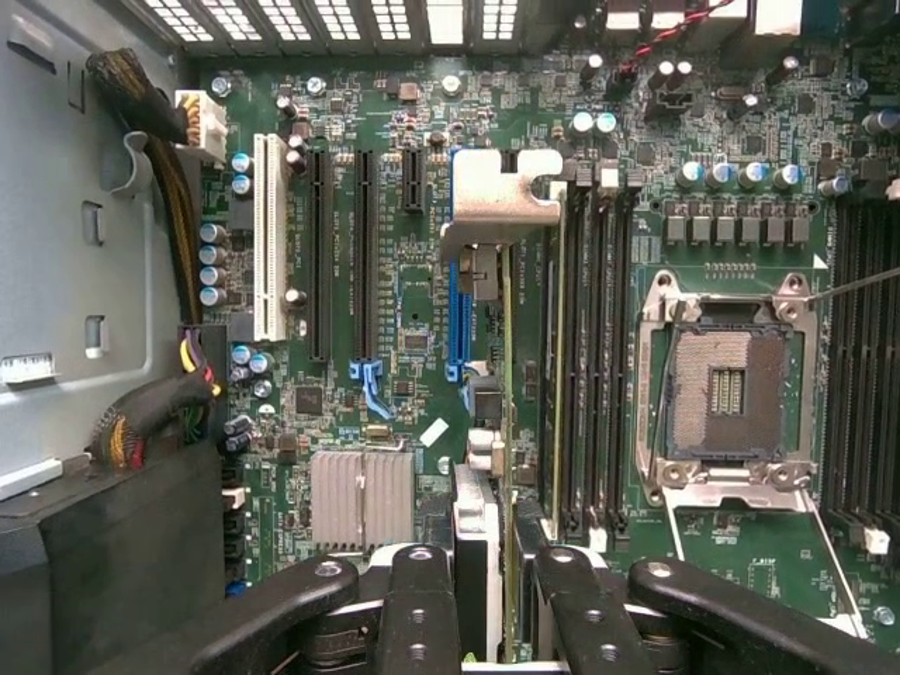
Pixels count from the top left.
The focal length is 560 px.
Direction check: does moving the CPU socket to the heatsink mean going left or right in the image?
left
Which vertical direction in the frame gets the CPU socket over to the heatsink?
down
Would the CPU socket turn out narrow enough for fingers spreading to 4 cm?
no
